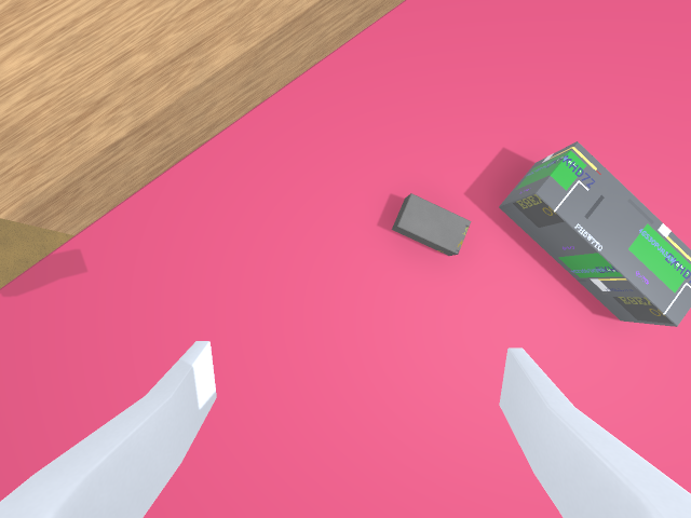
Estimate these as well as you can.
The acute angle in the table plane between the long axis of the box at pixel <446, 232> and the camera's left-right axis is 23 deg.
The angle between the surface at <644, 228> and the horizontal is 0 deg.
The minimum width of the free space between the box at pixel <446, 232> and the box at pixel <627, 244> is 49 mm.
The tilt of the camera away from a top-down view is 8 deg.
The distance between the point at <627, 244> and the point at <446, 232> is 176 mm.
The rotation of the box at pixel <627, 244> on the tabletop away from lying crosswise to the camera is 41 deg.
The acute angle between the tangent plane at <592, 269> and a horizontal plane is 90 deg.
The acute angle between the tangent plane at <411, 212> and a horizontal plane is 1 deg.
